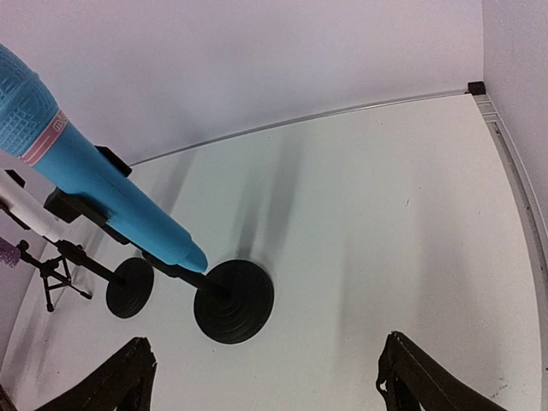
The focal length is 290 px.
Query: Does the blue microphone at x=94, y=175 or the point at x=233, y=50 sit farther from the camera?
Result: the point at x=233, y=50
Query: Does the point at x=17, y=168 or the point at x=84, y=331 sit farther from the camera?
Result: the point at x=17, y=168
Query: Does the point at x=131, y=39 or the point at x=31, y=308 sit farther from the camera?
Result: the point at x=31, y=308
